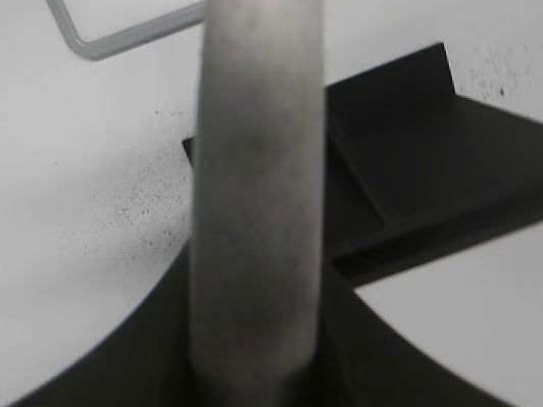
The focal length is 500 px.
Is the point at (357, 271) nearer the camera than the point at (531, 37), or is it the reverse?
The point at (357, 271)

Is the point at (464, 135) nearer the camera than the point at (343, 66), or is it the reverse?
The point at (464, 135)

Is the point at (39, 213) nearer the camera than the point at (411, 211), or is it the reverse?
The point at (411, 211)

